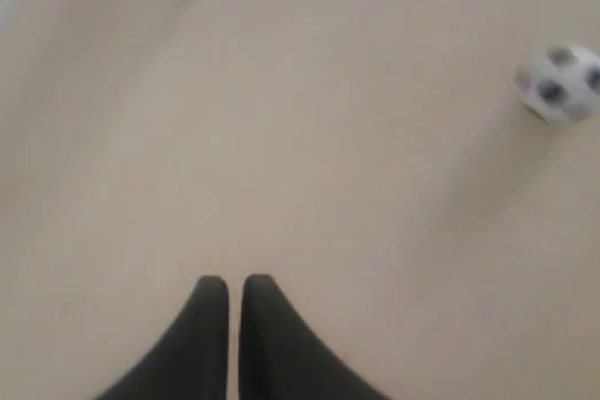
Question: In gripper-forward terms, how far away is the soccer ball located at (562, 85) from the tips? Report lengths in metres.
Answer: Estimated 0.143 metres.

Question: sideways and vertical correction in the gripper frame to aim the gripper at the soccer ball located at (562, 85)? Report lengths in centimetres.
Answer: Go 13.7 centimetres right and 2.9 centimetres up.

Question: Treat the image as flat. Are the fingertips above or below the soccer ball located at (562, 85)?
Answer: In the image, the fingertips are below the soccer ball located at (562, 85).

